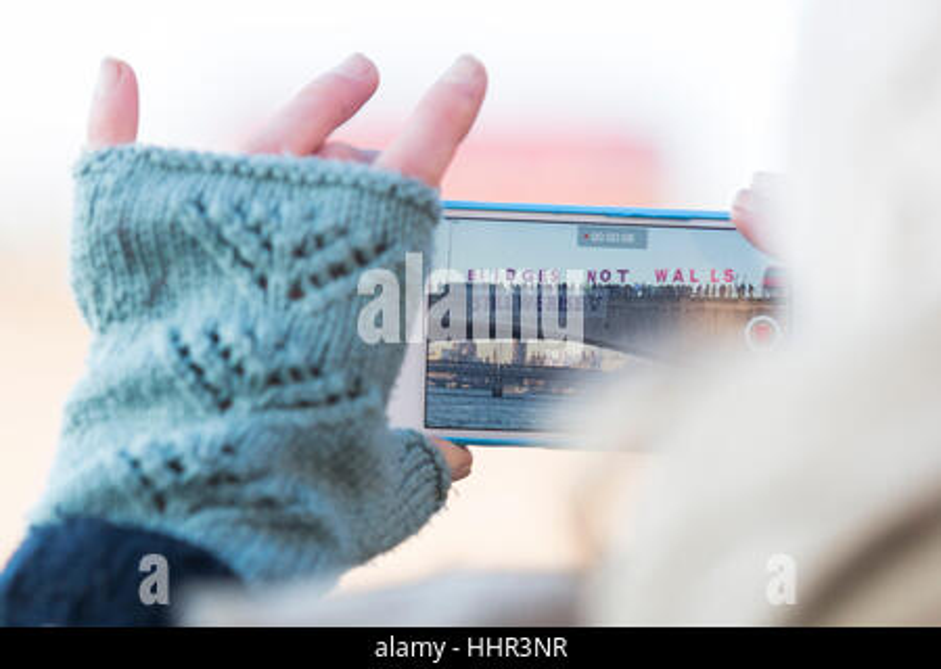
How far from the camera would you say the mint green knitted glove is? Tell me briefly. Answer: The depth at the mint green knitted glove is 373mm.
Set the gripper width for the mint green knitted glove: how wide is it? Answer in a sentence. Answer: The true width of the mint green knitted glove is 97mm.
